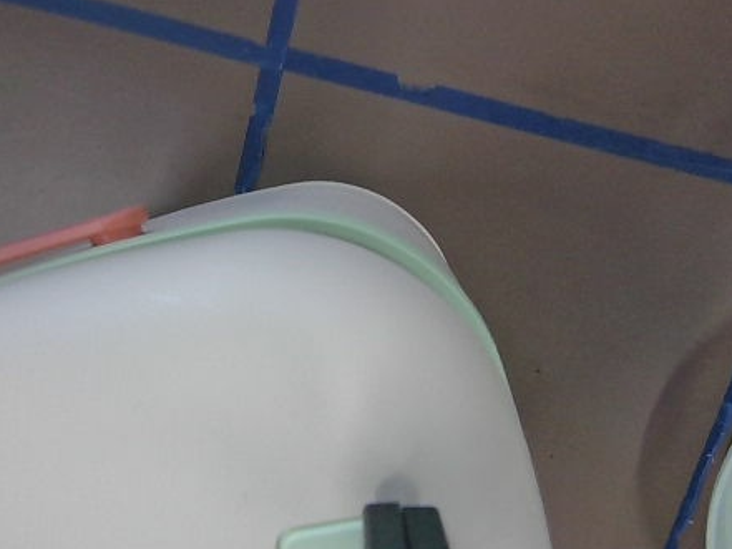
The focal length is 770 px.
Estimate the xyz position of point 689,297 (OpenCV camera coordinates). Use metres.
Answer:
(0.147, 0.011, 0.356)

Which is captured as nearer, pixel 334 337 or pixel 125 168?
pixel 334 337

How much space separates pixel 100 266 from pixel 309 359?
0.190 ft

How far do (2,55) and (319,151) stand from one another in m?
0.148

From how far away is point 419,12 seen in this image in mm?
332

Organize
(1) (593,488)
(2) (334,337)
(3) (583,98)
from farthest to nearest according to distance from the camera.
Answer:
(1) (593,488)
(3) (583,98)
(2) (334,337)

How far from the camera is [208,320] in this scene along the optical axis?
6.90 inches

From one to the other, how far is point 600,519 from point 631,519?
0.050 ft

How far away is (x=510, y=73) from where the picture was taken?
1.103 feet

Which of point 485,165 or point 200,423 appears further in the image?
point 485,165

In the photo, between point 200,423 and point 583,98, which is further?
point 583,98

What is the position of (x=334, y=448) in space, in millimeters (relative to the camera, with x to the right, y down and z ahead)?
(-7, 40, 176)

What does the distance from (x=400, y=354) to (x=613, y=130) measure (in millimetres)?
209

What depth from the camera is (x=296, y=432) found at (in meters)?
0.177

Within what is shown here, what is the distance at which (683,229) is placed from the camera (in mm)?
349

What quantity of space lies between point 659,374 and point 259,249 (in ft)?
0.819

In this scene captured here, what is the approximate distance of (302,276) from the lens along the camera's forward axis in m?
0.178

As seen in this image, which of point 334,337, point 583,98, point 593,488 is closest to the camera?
point 334,337

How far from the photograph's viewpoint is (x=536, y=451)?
1.229ft

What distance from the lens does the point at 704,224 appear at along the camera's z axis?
1.144ft

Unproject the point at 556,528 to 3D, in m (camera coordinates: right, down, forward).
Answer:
(0.094, 0.125, 0.383)

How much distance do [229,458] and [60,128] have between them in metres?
0.227

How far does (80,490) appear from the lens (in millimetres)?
183
